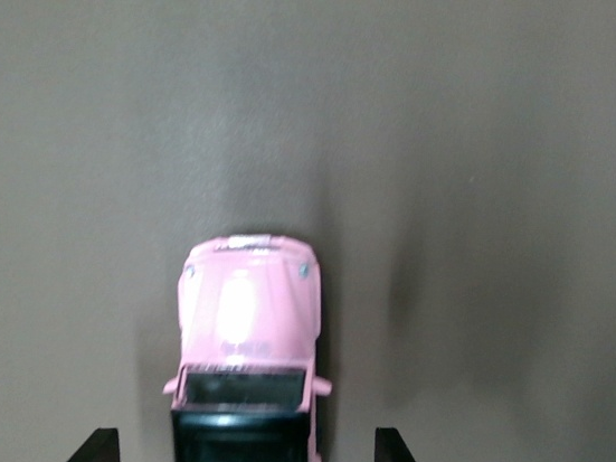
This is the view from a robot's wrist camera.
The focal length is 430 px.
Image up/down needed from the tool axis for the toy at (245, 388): up
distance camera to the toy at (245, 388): 134 mm
